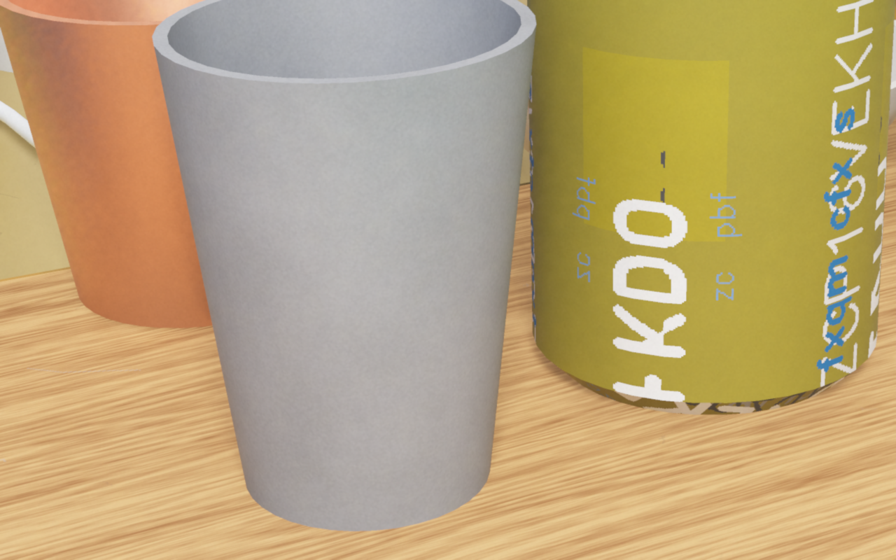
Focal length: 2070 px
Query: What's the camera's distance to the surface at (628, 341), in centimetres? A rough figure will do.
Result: 47
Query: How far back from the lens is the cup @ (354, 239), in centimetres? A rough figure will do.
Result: 40
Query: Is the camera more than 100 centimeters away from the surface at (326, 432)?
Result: No
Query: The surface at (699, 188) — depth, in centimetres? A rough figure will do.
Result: 45
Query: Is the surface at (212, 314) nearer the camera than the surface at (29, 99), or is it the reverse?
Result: surface at (212, 314)
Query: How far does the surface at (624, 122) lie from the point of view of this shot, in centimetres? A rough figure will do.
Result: 45
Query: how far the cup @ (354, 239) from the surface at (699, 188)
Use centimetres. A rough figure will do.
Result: 9
